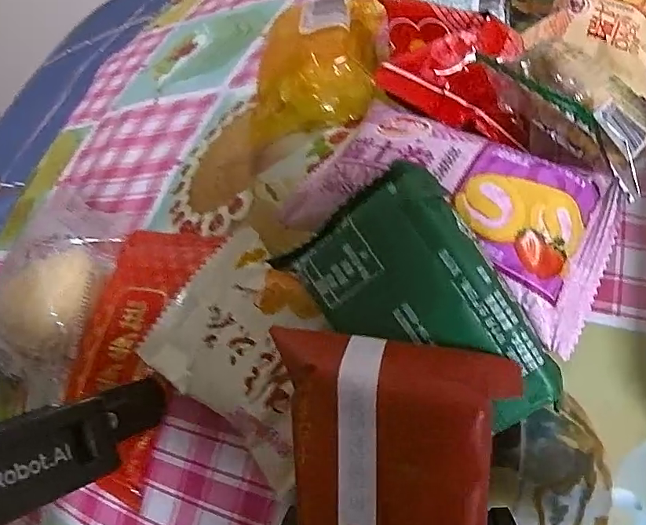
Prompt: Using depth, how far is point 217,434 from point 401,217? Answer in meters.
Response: 0.098 m

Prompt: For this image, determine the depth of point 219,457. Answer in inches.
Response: 6.1 in

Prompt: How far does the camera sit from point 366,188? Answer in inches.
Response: 5.0 in

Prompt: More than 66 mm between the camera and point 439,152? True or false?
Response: true

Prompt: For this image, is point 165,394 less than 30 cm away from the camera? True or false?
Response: true

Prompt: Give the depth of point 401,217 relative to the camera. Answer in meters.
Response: 0.120 m

